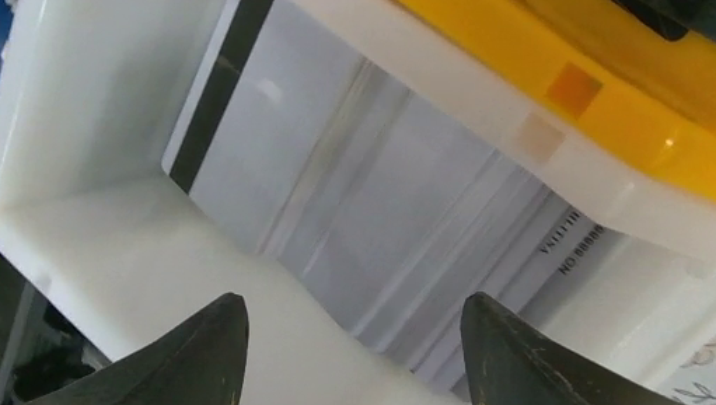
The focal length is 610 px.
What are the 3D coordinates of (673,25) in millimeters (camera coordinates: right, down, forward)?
(79, -44, 154)

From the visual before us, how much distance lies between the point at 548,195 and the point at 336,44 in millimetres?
83

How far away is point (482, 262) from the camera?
193 millimetres

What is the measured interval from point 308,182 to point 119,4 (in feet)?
0.27

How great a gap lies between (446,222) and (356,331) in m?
0.06

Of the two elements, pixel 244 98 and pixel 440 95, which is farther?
pixel 244 98

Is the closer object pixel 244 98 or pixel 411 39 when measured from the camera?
pixel 411 39

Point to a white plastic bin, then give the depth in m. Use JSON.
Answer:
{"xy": [122, 255], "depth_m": 0.187}

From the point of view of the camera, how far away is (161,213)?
216mm

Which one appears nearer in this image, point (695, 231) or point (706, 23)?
point (695, 231)

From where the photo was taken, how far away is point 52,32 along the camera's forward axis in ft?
0.51

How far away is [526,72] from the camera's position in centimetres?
10.1

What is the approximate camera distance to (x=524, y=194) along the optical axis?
0.18 metres

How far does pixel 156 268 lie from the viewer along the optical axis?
0.628 feet

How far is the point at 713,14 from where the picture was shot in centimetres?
14.8

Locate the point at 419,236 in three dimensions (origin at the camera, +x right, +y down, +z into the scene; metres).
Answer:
(0.020, 0.011, 0.200)

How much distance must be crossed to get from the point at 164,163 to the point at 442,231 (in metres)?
0.11

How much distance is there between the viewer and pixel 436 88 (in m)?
0.11
